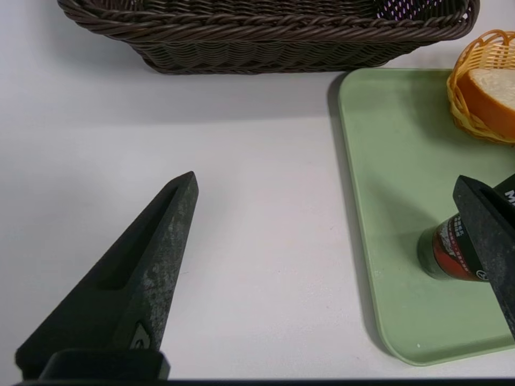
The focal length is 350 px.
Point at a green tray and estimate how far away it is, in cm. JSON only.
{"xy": [440, 317], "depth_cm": 29.1}
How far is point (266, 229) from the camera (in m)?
0.288
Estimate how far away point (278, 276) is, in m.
0.278
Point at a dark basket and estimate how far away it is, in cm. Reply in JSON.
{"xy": [194, 36], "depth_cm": 21.8}
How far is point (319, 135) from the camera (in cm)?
32.2
